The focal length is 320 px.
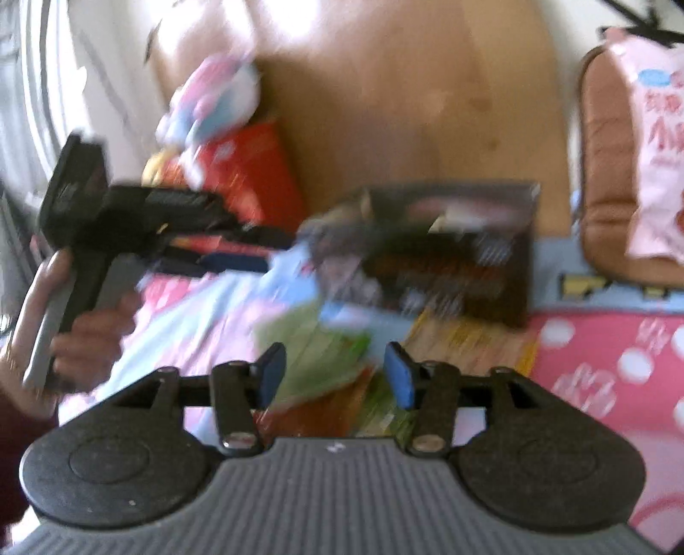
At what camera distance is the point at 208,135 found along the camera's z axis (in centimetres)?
38.3

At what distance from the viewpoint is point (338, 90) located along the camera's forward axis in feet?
1.206

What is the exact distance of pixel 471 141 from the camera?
337 mm

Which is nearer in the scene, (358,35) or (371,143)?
(358,35)

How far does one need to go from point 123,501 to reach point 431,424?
0.209 feet

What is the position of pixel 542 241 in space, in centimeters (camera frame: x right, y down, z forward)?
(22.2, -3.7, 29.2)

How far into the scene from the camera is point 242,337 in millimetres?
298

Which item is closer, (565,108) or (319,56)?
(565,108)

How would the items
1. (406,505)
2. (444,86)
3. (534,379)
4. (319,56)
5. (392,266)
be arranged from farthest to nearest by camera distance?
(319,56) > (444,86) > (392,266) > (534,379) > (406,505)

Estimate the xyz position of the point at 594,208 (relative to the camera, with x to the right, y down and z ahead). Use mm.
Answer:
(309, -80, 284)

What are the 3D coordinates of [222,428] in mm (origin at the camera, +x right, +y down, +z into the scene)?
(-25, 33, 60)

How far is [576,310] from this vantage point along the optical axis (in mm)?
198

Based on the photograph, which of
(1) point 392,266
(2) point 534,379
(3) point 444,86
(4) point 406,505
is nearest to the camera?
(4) point 406,505

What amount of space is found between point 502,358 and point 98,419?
21.3 cm

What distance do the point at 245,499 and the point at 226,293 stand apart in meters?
0.364

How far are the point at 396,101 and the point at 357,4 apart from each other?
0.138 meters

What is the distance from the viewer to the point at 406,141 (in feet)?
1.232

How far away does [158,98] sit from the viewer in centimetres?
51.0

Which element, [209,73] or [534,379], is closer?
[534,379]

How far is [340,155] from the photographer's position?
1.406ft

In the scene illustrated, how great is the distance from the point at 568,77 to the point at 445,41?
145 mm

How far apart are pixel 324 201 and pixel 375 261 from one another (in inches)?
10.89

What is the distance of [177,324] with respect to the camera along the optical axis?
0.351 metres
